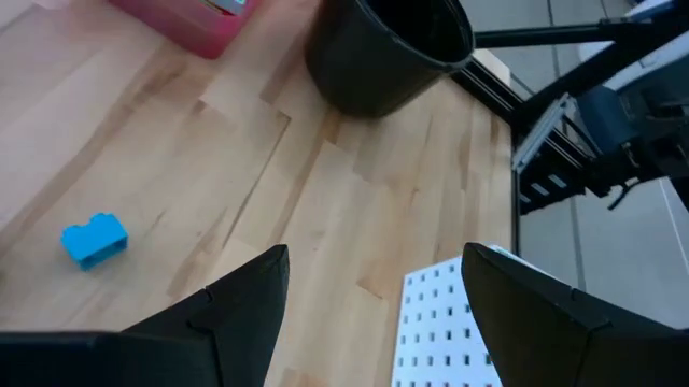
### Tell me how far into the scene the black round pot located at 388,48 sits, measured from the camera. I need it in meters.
The depth is 0.324 meters.

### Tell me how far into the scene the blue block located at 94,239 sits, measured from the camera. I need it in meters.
The depth is 0.224 meters.

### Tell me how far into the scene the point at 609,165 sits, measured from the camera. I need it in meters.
The depth is 0.692 meters.

